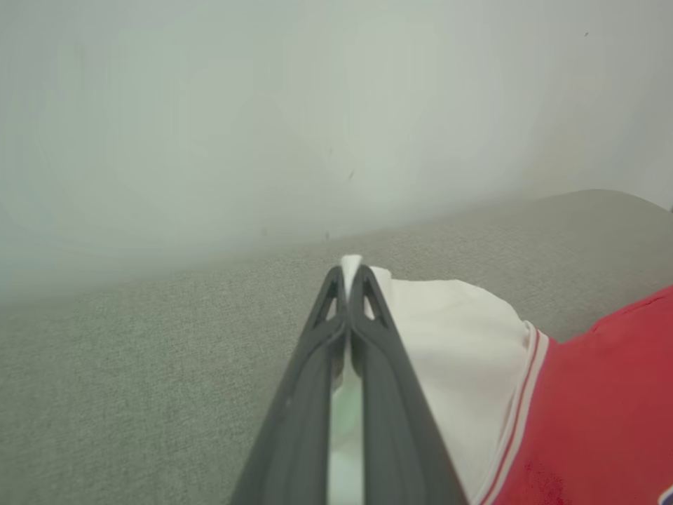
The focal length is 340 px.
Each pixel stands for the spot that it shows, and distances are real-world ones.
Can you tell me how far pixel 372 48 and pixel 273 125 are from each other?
14.4 cm

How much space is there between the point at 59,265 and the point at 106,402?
0.265 m

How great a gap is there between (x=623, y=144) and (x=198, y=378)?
0.940m

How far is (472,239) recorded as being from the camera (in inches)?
15.49

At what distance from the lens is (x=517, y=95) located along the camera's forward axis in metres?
0.522

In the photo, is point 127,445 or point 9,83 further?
point 9,83

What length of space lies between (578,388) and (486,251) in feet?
0.583

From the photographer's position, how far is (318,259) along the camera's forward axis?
323mm

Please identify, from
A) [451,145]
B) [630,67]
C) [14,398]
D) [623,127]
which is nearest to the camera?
[14,398]

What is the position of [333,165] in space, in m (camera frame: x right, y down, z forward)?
(-0.004, -0.114, 0.451)

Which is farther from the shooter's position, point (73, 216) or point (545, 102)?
point (545, 102)

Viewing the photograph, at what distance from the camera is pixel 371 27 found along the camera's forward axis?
0.382 meters

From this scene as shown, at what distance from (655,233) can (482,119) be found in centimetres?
30.6

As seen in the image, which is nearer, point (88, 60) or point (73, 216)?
point (88, 60)

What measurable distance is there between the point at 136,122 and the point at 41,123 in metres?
0.077

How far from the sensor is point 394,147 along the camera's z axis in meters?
0.477

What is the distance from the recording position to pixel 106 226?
0.370 metres

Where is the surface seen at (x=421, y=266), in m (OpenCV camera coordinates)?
(0.085, 0.014, 0.335)

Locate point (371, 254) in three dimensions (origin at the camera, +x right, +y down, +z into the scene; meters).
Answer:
(0.036, 0.003, 0.342)

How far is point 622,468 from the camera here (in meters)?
0.180

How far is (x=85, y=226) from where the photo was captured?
0.361 meters

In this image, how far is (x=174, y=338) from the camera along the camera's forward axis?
0.226m

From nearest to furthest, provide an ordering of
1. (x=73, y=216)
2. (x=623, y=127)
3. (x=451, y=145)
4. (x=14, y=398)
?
(x=14, y=398), (x=73, y=216), (x=451, y=145), (x=623, y=127)
